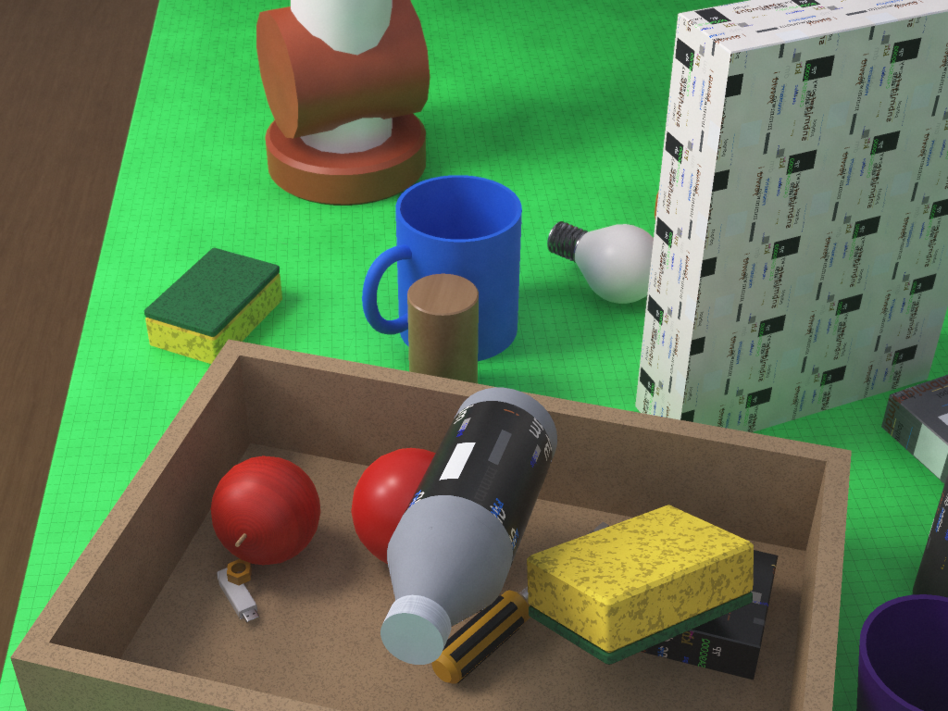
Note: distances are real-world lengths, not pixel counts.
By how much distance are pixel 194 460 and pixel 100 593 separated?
0.376 feet

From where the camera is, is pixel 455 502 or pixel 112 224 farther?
pixel 112 224

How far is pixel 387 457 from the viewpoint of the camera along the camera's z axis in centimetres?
76.7

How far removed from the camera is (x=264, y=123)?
121.8 centimetres

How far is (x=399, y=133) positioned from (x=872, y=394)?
17.71 inches

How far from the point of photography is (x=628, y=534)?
71.3 centimetres

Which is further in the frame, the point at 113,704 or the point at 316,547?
the point at 316,547

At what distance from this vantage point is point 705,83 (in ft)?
2.39

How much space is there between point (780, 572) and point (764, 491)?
0.163 ft

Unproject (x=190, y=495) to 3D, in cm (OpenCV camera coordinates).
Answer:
(-16.6, 8.2, 79.1)

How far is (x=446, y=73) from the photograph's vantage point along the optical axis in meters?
1.30

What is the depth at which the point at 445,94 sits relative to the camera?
4.154ft

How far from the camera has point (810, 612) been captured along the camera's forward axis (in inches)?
26.88

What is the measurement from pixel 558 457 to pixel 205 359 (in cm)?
27.7

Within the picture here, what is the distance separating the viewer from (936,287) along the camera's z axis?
882 millimetres

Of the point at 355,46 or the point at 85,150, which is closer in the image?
the point at 355,46

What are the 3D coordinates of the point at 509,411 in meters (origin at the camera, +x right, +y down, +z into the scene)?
(0.019, 0.030, 0.733)

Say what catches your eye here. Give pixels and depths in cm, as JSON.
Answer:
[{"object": "plug", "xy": [239, 598], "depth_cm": 76.0}, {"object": "screwdriver", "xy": [484, 634], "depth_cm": 72.4}]
